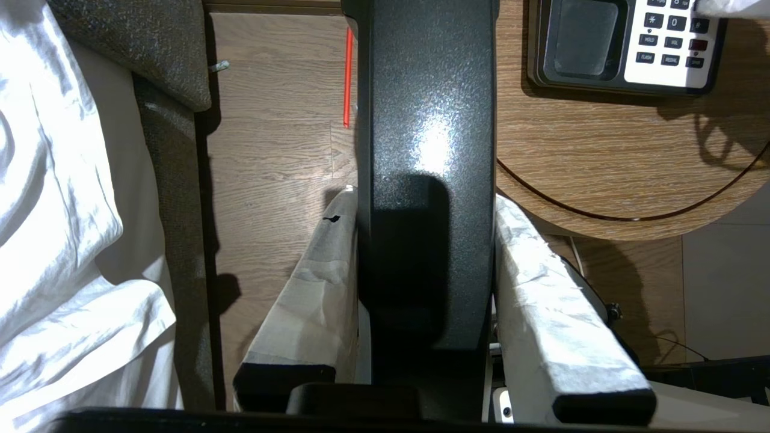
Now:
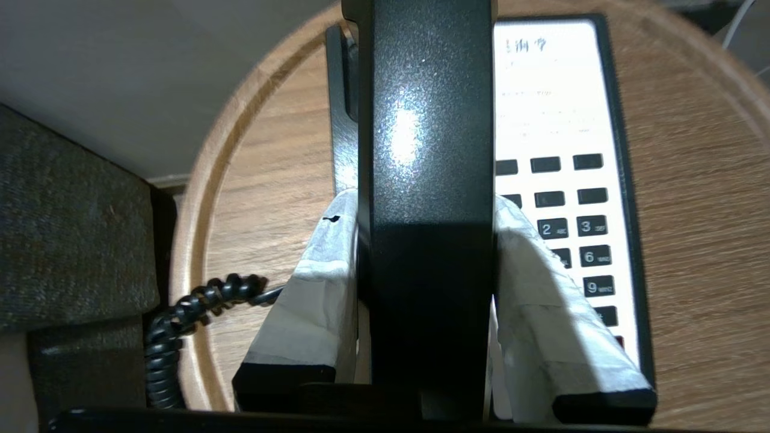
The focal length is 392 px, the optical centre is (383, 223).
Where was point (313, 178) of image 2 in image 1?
out of view
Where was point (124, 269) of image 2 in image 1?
[193, 58]
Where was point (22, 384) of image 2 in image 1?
[139, 123]
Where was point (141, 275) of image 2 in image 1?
[202, 71]
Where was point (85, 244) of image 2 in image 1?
[173, 15]
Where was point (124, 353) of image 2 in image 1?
[188, 141]
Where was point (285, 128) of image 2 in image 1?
out of view
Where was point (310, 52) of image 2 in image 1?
out of view
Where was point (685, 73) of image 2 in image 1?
out of view
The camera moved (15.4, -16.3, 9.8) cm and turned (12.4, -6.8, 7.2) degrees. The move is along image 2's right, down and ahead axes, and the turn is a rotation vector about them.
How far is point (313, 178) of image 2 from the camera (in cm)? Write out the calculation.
In image 1: out of view, so can't triangulate
Depth by eye ≈ 25.2 cm
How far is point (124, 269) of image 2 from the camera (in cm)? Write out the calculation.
In image 1: (193, 58)
Lens distortion: small
Without the rotation = (193, 58) rotated by (-12.4, 6.8, -7.2) degrees = (244, 175)
Parallax in x = 244 - 124 = 120 px
Pixels from centre = 244 - 383 = -139 px
Depth = (focal length * move right - pixels from centre * move ahead) / parallax = (392 * 15.4 - (-139) * 9.8) / 120 = (6036.8 - (-1362.2)) / 120 = 7399 / 120 = 61.7 cm
